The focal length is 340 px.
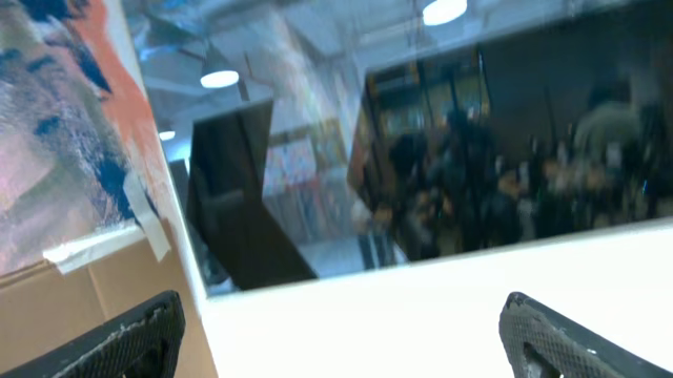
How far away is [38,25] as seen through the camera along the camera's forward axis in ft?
1.810

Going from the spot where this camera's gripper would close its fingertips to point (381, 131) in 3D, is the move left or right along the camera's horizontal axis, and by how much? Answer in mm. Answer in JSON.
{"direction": "right", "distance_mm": 88}

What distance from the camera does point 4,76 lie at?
19.44 inches

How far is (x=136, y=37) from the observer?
76.5 cm

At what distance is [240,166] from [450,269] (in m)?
0.509

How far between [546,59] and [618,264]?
16.23 inches

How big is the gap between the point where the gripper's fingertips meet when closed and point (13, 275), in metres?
0.582

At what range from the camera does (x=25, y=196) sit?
49.3cm

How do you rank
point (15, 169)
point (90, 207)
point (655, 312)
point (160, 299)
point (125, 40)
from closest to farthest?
1. point (160, 299)
2. point (15, 169)
3. point (90, 207)
4. point (655, 312)
5. point (125, 40)

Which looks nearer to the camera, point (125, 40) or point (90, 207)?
point (90, 207)

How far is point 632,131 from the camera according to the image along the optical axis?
0.641m

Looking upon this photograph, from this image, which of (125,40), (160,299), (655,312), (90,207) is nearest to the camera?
(160,299)

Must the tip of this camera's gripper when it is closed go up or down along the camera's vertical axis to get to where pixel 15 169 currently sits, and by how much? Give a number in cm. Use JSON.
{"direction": "up", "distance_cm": 6.3}

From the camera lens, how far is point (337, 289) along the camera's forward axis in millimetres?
758

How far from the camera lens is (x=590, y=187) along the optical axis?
666 millimetres

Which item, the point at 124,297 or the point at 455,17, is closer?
the point at 124,297

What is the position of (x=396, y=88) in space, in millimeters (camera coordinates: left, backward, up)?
(-118, -701, 208)

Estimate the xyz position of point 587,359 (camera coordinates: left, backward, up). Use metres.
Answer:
(-0.046, -0.063, -0.032)

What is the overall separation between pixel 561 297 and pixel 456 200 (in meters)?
0.272

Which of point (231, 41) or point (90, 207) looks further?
point (231, 41)

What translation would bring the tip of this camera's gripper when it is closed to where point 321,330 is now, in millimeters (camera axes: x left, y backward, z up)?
(41, -682, -288)

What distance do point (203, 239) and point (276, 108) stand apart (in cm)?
36.2

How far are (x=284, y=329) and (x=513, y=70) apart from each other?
0.743 metres

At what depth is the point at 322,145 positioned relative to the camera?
741 mm

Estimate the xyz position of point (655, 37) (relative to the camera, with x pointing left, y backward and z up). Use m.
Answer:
(-0.576, -0.617, 0.278)

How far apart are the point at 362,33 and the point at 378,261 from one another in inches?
19.17

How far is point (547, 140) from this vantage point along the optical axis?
668 mm
